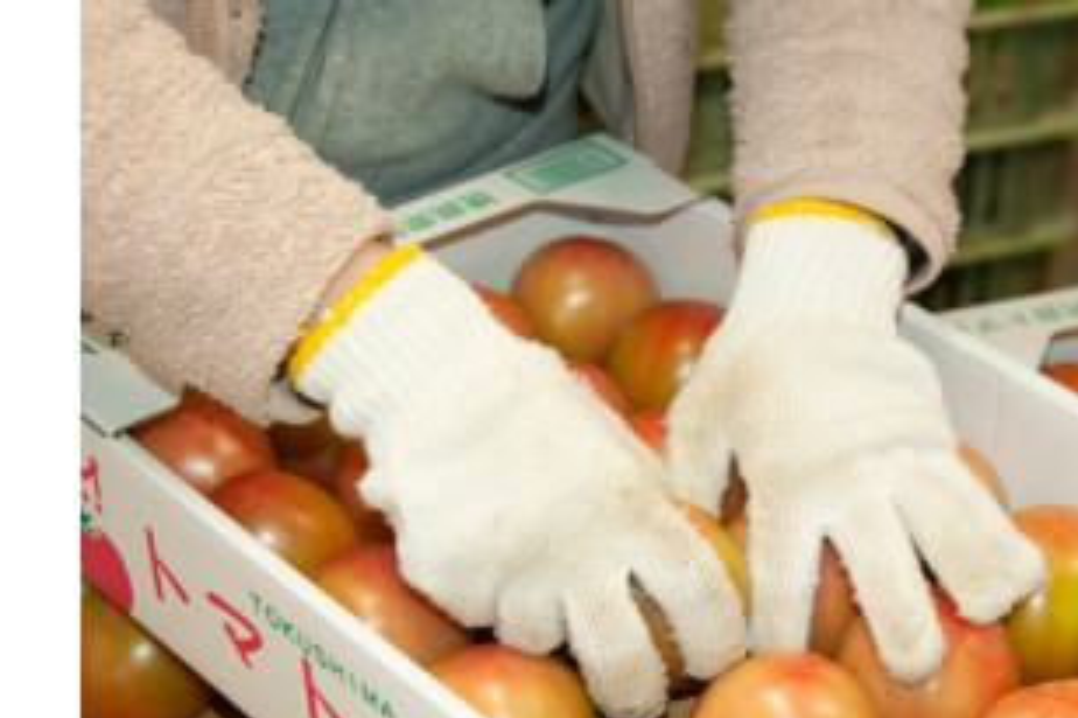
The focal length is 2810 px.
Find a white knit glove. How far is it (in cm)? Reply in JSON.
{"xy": [519, 492], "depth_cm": 107.3}
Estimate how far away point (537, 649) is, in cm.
109.9
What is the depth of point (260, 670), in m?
1.112
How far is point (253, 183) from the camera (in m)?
1.069
